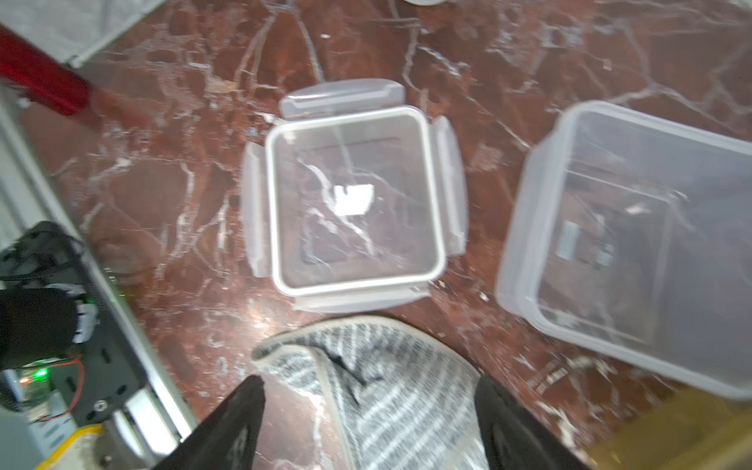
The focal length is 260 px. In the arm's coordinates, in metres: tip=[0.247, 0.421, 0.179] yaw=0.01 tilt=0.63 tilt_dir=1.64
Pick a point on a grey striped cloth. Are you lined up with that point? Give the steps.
Grey striped cloth: at (395, 384)
Going straight down, the gripper lands at: (375, 323)
Gap right in the image ≈ 0.018 m
Gap up in the image ≈ -0.046 m
Image right, in the arm's axes = (cos(yaw), sin(yaw)) = (cos(0.01), sin(0.01)) = (1.000, 0.010)
Image up, in the arm's axes = (-sin(yaw), cos(yaw)) = (-0.010, 1.000)
Move = gap right * image right + gap up * image up = 0.018 * (1.000, 0.010) + (-0.046) * (-0.010, 1.000) = (0.018, -0.046) m
New position = tip + move = (0.247, 0.421) + (0.018, -0.046) = (0.265, 0.375) m
Length of the move = sqrt(0.018^2 + (-0.046)^2) = 0.049 m
Lined up (within 0.02 m)? 0.049 >= 0.02, so no
